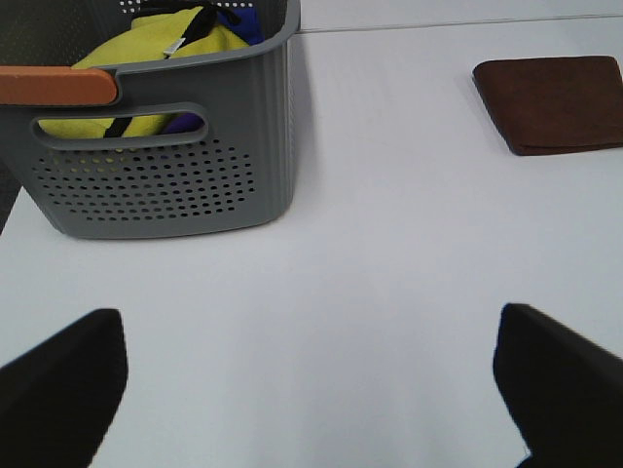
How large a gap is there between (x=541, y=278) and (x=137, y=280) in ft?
1.106

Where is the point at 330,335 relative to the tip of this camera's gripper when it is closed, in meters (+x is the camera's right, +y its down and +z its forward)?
(0.016, 0.063, 0.251)

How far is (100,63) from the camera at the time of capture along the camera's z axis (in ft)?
1.461

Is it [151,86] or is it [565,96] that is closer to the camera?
[151,86]

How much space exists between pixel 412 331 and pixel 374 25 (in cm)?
44.5

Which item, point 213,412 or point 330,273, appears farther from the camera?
point 330,273

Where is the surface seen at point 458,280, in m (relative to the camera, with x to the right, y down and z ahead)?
(0.123, 0.056, 0.399)

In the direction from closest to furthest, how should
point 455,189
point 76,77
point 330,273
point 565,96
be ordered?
point 76,77, point 330,273, point 455,189, point 565,96

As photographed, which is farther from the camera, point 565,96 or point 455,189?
point 565,96

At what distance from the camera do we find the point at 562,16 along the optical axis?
0.656 meters

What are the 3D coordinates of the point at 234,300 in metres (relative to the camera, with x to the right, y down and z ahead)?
(-0.062, 0.072, 0.393)

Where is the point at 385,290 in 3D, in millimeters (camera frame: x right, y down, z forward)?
(63, 64, 395)

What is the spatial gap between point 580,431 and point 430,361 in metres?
0.280

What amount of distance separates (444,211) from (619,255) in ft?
0.484

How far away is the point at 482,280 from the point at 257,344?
191mm

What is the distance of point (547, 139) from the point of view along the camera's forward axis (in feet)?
1.597

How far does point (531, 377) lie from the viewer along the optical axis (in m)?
0.105

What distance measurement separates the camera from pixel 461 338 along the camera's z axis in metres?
0.367

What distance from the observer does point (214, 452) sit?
0.322m

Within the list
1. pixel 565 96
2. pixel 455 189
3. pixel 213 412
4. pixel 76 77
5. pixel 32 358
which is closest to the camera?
pixel 32 358

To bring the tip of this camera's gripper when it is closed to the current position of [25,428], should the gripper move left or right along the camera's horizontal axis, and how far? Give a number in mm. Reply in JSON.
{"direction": "left", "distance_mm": 47}

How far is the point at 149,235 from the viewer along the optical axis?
0.426 m

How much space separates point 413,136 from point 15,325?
40.4cm

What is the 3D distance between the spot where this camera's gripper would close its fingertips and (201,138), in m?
0.245

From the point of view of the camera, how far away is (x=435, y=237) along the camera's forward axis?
16.81 inches

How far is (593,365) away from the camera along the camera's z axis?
0.088 metres

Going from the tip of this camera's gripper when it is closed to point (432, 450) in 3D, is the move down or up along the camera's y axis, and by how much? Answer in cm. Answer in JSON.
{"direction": "down", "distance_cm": 12.5}
